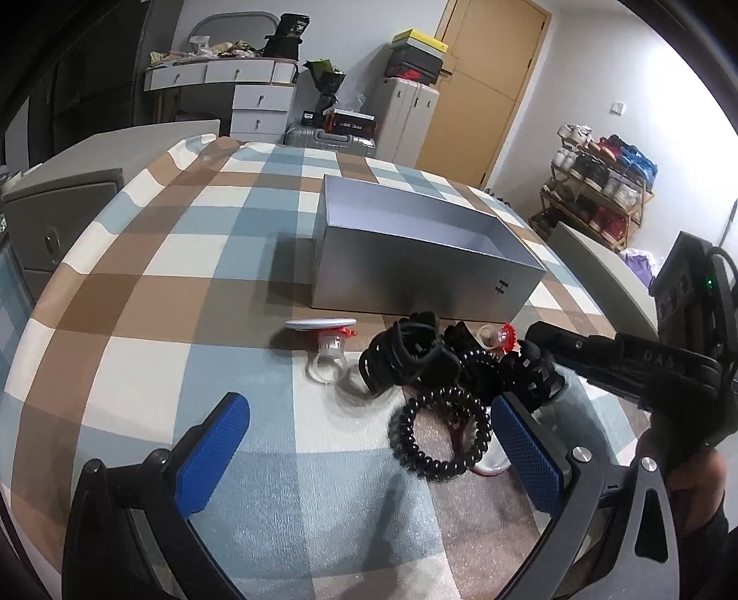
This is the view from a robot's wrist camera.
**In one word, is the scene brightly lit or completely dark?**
Bright

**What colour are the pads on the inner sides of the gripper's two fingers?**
Blue

**Compare the surface at (410, 131) with the open grey box at (425, 259): which one is closer to the camera?**
open grey box at (425, 259)

**Tell me the distance from the camera to the surface at (340, 303). (in mm) No need to be exact.**
196

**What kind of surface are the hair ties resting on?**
They are resting on a checked cloth that looks like a bedspread.

**How far is the surface at (381, 182) away from the open grey box at (425, 259), in mm? No need to be exact.**
323

